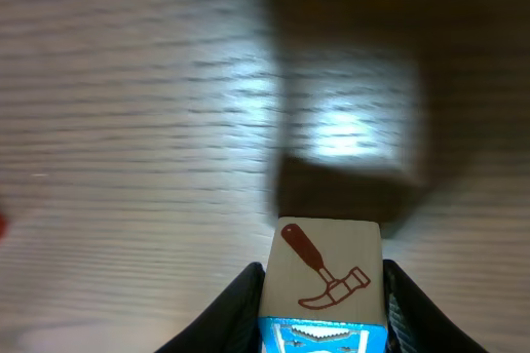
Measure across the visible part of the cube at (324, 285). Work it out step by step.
Actual size ≈ 2.9 cm
Endpoints: (264, 285), (382, 285)
Apparent size = 382 − 264 = 118 px
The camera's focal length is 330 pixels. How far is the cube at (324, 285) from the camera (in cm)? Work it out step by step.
Distance from the camera = focal length × actual size / apparent size = 330 × 2.9 / 118 = 8.1 cm
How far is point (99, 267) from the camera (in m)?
0.13
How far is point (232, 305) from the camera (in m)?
0.07
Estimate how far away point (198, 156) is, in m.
0.09
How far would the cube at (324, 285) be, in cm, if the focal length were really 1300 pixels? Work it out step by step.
Distance from the camera = focal length × actual size / apparent size = 1300 × 2.9 / 118 = 31.9 cm
